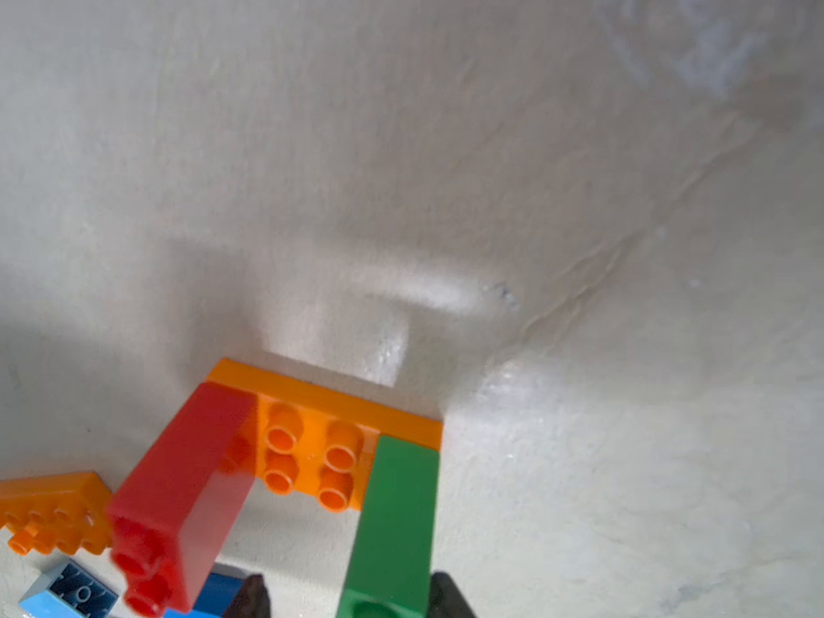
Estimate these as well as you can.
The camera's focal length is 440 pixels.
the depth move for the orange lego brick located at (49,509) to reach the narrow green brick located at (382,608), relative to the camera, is closer
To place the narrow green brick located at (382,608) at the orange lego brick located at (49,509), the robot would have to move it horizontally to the left in the image.
